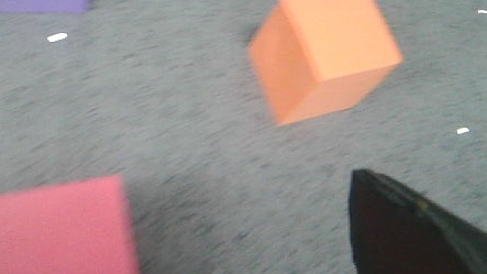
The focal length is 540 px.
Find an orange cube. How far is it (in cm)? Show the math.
Pixel: (323, 48)
Opposite edges: (258, 75), (385, 24)
Apparent size = √((385 − 258)² + (75 − 24)²) = 137 px
Physical size ≈ 8.5 cm
Distance = focal length × physical size ÷ apparent size = 540 × 8.5 ÷ 137 = 33.5 cm
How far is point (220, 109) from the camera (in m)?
0.353
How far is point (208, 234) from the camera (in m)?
0.310
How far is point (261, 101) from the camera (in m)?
0.363
